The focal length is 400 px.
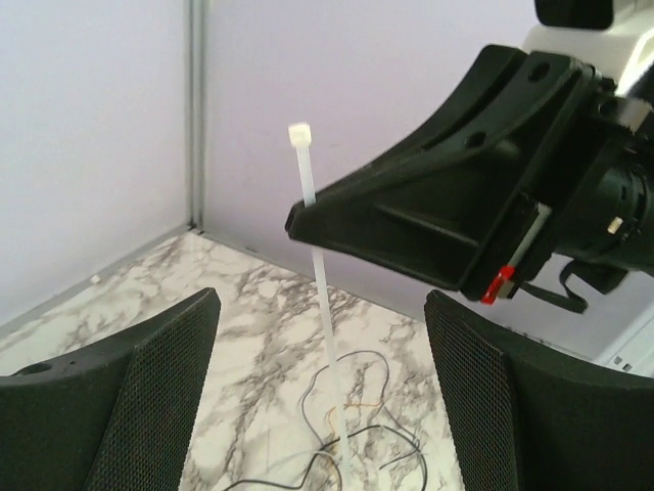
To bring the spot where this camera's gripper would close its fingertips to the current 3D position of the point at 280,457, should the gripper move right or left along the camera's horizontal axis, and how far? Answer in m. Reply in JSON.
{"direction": "left", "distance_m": 0.051}

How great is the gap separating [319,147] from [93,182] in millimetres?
413

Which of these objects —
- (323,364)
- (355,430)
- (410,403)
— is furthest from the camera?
(323,364)

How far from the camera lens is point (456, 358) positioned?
11.7cm

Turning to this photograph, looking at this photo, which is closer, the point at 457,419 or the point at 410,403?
the point at 457,419

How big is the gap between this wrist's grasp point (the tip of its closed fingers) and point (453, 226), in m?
0.072

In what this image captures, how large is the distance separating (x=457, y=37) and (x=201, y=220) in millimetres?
677

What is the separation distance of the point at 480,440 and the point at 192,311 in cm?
8.8

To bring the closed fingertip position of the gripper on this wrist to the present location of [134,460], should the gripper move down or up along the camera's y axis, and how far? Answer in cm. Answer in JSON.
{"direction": "down", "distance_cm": 2.9}

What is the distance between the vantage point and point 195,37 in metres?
0.769

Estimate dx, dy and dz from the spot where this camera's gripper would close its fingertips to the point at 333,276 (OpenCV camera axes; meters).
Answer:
(0.022, 0.048, 0.742)

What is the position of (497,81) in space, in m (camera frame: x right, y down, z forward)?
(0.070, -0.068, 0.163)

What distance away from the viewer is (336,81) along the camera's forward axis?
0.718 meters

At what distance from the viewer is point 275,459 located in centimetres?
49.1

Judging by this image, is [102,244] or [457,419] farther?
[102,244]

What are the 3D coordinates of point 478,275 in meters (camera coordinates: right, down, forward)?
(0.066, 0.012, 0.173)

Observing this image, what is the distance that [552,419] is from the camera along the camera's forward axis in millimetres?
68

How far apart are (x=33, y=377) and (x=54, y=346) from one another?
2.075 feet

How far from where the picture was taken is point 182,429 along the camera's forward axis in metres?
0.114

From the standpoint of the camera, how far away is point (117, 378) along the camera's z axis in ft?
0.260

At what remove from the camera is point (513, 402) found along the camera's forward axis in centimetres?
8.2

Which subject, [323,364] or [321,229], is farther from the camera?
[323,364]

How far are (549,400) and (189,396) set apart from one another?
97 millimetres

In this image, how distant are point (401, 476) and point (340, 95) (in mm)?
611

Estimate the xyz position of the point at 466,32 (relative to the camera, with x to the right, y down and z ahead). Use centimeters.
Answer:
(21.5, -32.9, 60.9)

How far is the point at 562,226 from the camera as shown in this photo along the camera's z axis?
0.526ft

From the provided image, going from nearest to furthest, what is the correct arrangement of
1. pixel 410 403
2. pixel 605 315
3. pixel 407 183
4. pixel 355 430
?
pixel 407 183, pixel 355 430, pixel 410 403, pixel 605 315
